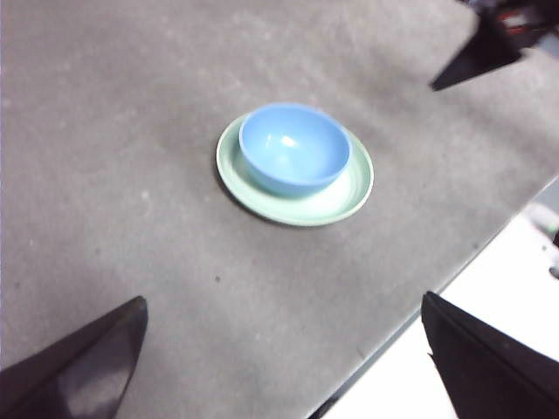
From the camera's view, is my hand to the left of the green plate near [333, 204]? Return a boolean. True
Could the fingertips reach the blue bowl near [295, 148] only by traveling more than 70 cm in a straight line? Return a boolean. False
Would a 24 cm advance of the gripper leave its fingertips short of the spot where they're even with the green plate near [333, 204]? Return a boolean. True
